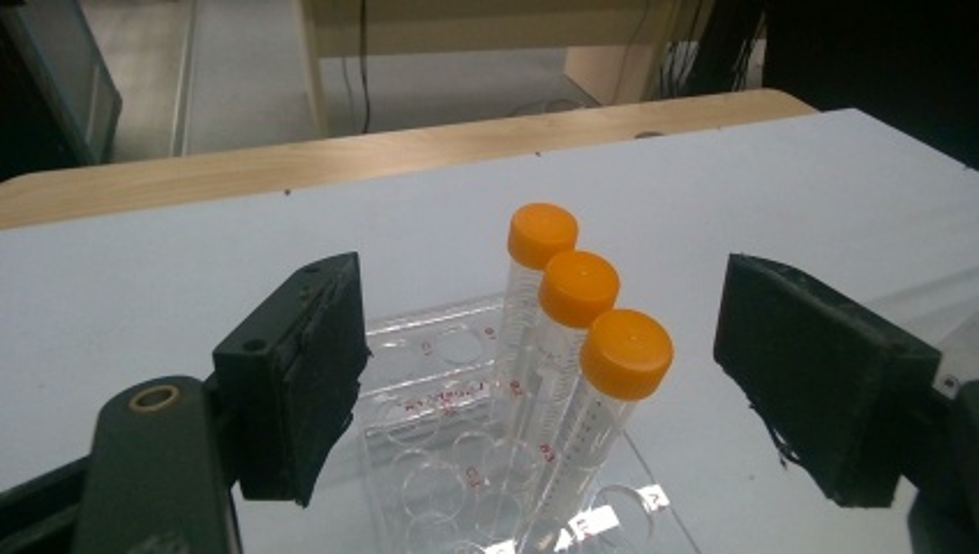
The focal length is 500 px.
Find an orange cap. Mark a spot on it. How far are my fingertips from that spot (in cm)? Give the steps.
Where the fingertips would meet: at (533, 286), depth ≈ 11.2 cm
Orange cap: at (626, 349), depth ≈ 11.8 cm
Ahead = object depth − fingertip depth = 11.8 − 11.2 = 0.6 cm
Right of the fingertips ≈ 2.2 cm
Down from the fingertips ≈ 1.5 cm
Distance = √(ahead² + right² + down²) = √(0.6² + 2.2² + 1.5²) = 2.7 cm
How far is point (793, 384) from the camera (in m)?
0.082
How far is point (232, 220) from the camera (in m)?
0.324
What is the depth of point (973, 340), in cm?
25.4
